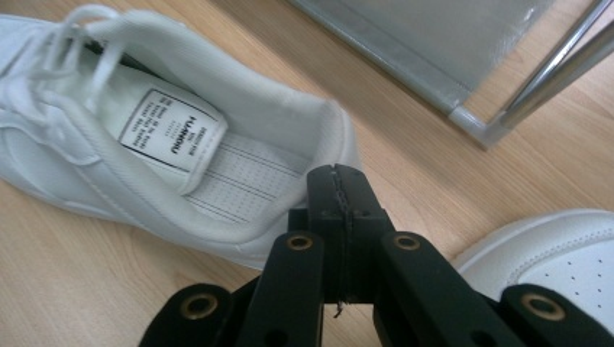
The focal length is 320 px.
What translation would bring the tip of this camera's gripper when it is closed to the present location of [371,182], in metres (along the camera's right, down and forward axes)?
(0.034, 0.000, 0.095)

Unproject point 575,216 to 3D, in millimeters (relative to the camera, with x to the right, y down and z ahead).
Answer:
(133, 21, 155)

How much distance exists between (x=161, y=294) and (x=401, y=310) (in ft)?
0.552

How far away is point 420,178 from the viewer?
208 millimetres

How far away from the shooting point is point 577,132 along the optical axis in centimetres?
21.9

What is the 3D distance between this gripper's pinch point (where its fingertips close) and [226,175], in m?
0.098

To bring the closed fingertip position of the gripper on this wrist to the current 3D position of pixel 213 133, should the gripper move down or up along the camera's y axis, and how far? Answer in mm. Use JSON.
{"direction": "up", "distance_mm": 29}

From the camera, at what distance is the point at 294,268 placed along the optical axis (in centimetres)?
6.3

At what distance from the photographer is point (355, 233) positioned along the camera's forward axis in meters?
0.077

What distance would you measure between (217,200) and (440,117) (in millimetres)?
162

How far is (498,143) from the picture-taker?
0.216 m

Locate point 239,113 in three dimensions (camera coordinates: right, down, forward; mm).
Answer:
(-38, -34, 181)

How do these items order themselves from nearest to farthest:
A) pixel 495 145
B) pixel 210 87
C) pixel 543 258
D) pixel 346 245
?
1. pixel 346 245
2. pixel 543 258
3. pixel 210 87
4. pixel 495 145

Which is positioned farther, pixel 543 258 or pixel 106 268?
pixel 106 268

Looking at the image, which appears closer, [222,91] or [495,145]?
[222,91]

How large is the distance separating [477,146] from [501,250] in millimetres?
84

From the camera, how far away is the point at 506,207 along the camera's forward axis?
0.658ft

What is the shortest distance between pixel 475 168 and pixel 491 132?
2.5 cm

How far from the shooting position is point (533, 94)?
163mm

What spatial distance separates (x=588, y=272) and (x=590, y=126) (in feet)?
0.464

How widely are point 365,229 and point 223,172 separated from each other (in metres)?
0.132

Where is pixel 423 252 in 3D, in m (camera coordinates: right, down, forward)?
(0.025, 0.017, 0.067)

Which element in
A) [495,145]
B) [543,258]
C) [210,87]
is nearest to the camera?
[543,258]

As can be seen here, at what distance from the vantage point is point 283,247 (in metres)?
0.069

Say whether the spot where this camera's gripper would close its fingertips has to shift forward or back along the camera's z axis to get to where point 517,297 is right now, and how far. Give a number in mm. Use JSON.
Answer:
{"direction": "back", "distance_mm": 56}

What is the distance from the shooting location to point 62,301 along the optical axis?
18.4 cm

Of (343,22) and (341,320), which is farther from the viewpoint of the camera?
(343,22)
